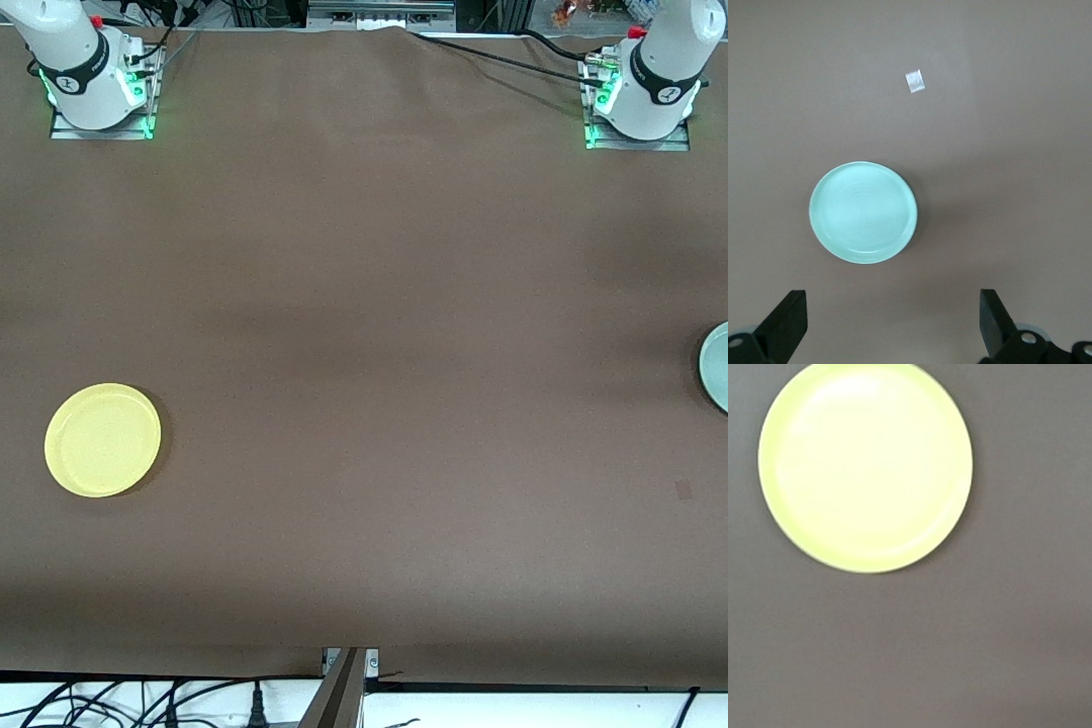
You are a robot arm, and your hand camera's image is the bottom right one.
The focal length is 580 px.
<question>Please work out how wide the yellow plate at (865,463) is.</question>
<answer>roughly 18.8 cm</answer>
